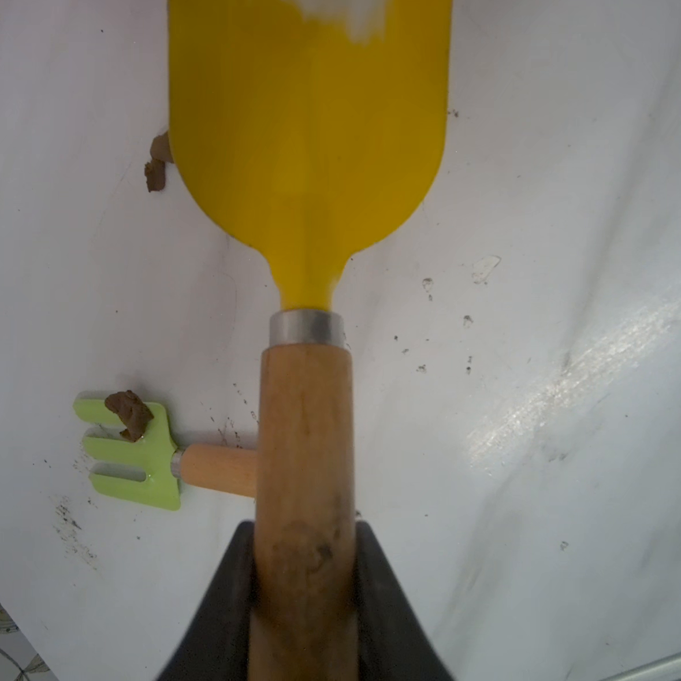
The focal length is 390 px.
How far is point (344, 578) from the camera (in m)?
0.07
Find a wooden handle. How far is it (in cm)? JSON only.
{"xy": [303, 617], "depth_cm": 6.9}
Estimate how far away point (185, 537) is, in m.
0.27
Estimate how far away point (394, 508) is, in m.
0.21
